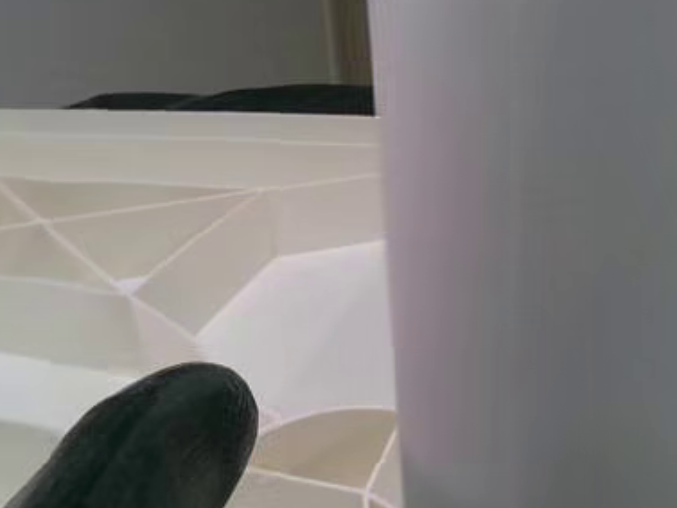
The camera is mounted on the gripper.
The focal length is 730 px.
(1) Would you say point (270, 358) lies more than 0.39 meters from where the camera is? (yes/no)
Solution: No.
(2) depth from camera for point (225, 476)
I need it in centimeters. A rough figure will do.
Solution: 9 centimeters.
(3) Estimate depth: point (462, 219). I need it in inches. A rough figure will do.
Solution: 2 inches.
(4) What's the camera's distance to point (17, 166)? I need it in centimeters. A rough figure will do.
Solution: 42 centimeters.
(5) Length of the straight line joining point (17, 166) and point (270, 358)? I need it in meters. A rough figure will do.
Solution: 0.26 meters.
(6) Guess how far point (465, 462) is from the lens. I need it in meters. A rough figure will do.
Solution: 0.06 meters.
